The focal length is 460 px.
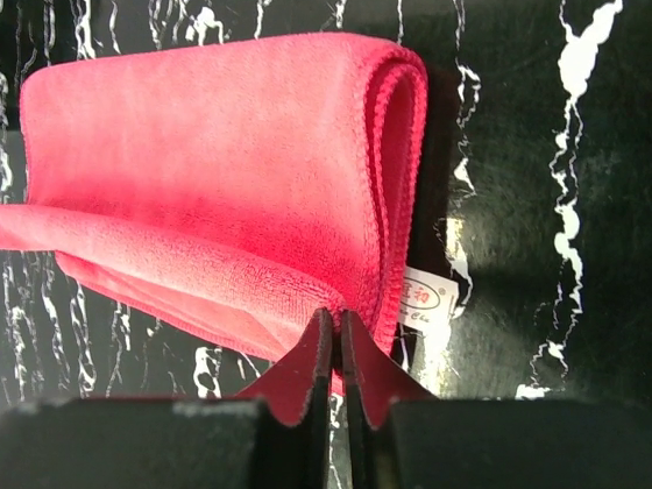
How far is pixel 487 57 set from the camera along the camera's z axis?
16.1 cm

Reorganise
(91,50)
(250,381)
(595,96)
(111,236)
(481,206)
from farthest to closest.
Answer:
(91,50) > (111,236) > (481,206) > (595,96) > (250,381)

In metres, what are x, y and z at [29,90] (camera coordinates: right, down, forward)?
(-0.203, -0.106, 0.322)

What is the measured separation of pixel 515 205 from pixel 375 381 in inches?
3.93

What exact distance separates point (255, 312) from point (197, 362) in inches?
5.46

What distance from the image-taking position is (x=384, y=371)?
0.092m

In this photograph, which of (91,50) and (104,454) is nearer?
(104,454)

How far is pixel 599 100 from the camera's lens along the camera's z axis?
0.141 metres

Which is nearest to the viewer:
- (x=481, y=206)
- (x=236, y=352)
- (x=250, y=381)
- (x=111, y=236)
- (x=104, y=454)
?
(x=104, y=454)

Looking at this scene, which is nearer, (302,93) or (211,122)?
(302,93)

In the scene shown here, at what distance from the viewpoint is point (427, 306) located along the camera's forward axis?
18.3cm

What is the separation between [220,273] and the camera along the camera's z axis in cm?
17.0

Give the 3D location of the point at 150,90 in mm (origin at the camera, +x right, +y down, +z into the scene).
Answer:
(-92, -81, 246)

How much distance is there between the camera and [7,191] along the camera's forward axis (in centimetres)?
44.1

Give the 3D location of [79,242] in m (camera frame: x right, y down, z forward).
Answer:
(-0.123, -0.001, 0.231)

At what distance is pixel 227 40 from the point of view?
0.241m

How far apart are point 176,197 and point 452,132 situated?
14.5cm

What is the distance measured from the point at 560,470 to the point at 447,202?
15.1cm

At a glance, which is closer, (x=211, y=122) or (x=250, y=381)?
(x=250, y=381)

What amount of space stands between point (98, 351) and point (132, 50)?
0.224 meters

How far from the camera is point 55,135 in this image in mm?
312

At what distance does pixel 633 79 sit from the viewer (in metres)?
0.135

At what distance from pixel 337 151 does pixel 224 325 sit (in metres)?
0.113
